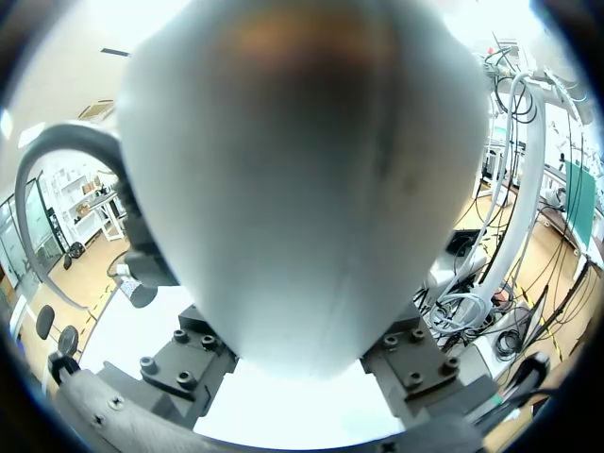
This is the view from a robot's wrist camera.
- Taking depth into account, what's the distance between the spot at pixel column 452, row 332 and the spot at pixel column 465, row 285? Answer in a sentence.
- The vector from the spot at pixel column 452, row 332 to the spot at pixel column 465, row 285 has a length of 260 millimeters.
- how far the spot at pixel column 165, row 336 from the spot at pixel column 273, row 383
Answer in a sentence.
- Measured in 3D, the distance from the spot at pixel column 165, row 336 to the spot at pixel column 273, row 383 is 200 millimeters.
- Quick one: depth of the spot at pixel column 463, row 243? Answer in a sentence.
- The camera sees the spot at pixel column 463, row 243 at a depth of 802 millimeters.
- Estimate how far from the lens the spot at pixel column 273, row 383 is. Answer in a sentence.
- The estimated depth of the spot at pixel column 273, row 383 from the camera is 179 millimeters.
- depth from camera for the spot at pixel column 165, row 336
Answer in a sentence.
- The depth of the spot at pixel column 165, row 336 is 233 millimeters.
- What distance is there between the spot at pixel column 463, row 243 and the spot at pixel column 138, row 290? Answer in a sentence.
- The segment joining the spot at pixel column 463, row 243 and the spot at pixel column 138, row 290 has a length of 1331 millimeters.
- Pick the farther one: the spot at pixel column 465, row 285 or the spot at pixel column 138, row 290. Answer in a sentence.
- Of the spot at pixel column 465, row 285 and the spot at pixel column 138, row 290, the one farther from the camera is the spot at pixel column 465, row 285.
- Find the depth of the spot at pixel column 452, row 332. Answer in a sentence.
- From the lens, the spot at pixel column 452, row 332 is about 660 millimeters away.
